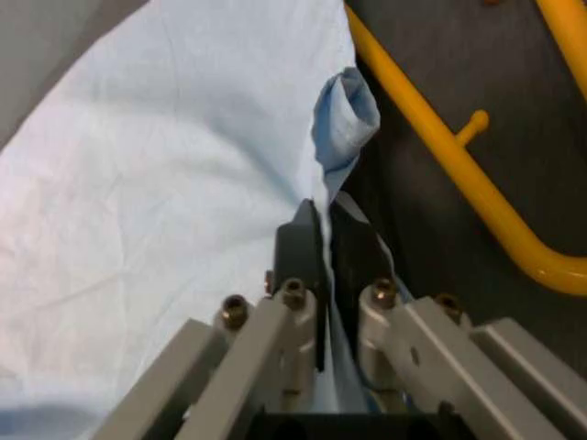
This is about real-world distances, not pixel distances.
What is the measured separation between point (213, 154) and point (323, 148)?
83 millimetres

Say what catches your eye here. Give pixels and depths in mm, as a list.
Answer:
- shirt [183, 164]: 201 mm

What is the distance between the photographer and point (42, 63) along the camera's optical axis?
474 mm

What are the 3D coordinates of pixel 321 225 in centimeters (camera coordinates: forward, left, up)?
(12.6, -1.3, -0.1)

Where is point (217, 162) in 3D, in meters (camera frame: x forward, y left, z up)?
(0.191, 0.046, 0.028)

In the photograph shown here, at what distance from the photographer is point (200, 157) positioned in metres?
0.20

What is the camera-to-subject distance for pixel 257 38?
0.609 feet

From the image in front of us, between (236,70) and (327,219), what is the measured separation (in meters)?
0.11

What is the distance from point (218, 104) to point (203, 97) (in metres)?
0.01

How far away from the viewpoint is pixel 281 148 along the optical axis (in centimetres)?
17.6

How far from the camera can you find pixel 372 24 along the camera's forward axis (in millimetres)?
182

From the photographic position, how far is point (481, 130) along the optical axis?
5.32 inches

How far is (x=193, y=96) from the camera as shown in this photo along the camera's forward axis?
200 mm

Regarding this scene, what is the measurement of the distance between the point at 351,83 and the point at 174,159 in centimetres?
12.7

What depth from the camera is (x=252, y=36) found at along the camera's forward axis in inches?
7.34
